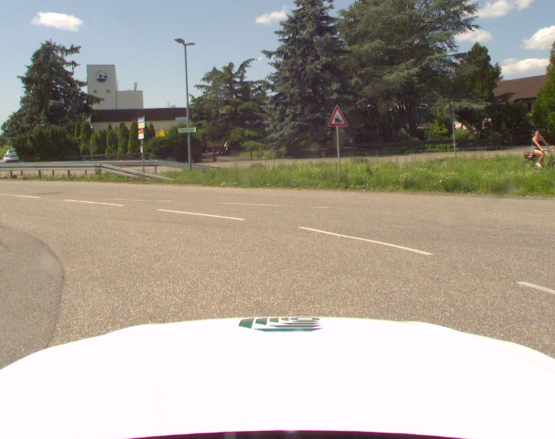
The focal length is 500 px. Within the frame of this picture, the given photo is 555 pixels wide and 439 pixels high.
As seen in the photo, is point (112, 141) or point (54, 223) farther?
point (112, 141)

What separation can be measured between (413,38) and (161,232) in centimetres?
3468

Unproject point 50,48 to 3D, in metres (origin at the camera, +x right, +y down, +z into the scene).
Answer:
(-17.41, -12.78, 36.14)

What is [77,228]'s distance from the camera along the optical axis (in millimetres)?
9414

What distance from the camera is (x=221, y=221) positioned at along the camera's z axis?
10.0 meters

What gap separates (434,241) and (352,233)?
131cm

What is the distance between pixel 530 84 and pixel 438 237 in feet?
165

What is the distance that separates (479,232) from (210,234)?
4.45 metres

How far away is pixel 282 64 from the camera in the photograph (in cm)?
3664

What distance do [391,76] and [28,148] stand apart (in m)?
28.2

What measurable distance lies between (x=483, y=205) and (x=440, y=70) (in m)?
35.4

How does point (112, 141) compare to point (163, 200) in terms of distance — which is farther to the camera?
point (112, 141)

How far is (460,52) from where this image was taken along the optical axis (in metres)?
41.6

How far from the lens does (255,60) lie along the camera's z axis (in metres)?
57.0

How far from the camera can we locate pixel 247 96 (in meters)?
61.8

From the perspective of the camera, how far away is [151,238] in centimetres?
820

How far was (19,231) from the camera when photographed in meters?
9.42

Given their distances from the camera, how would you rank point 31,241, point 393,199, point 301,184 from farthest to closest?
point 301,184 > point 393,199 > point 31,241

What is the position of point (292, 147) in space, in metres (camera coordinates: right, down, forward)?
(1.06, -5.14, 35.33)

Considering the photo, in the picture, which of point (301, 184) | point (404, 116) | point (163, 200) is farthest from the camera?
point (404, 116)

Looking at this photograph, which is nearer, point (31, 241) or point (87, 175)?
point (31, 241)

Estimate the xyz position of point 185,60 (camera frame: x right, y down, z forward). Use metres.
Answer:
(-4.16, -6.98, 21.38)

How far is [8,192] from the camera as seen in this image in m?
19.1
